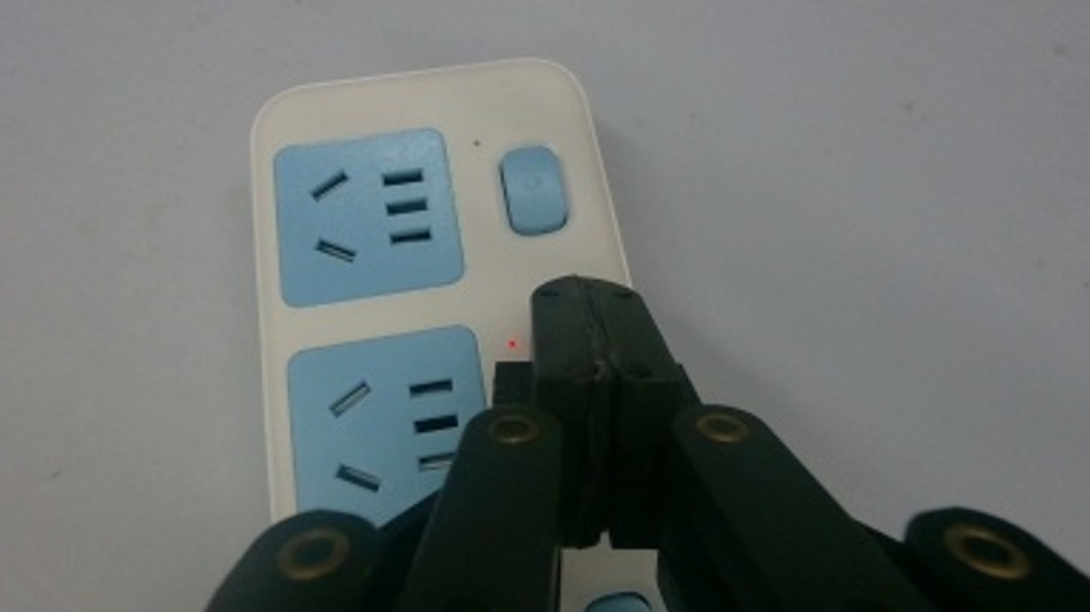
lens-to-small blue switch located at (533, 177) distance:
124 mm
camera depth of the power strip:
123 mm
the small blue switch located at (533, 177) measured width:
11 mm
